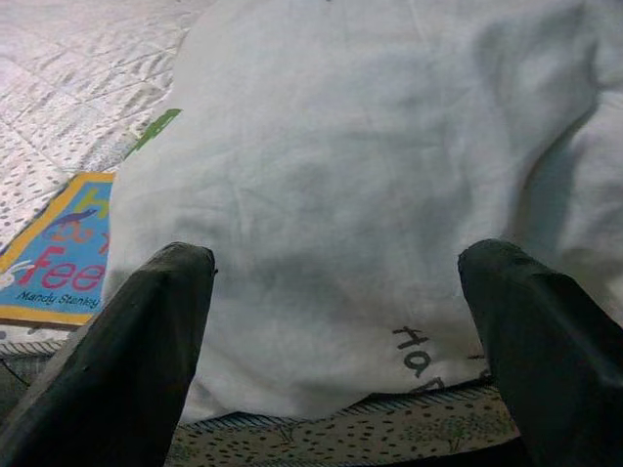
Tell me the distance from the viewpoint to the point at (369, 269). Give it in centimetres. It's 18.8 cm away.
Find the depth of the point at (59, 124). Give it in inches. It's roughly 21.0 in from the lens.
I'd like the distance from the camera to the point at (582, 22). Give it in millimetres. It's about 161 mm away.
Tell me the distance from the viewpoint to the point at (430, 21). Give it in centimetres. About 18.2 cm from the camera.
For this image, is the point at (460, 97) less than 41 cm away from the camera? yes
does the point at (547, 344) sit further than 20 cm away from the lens no
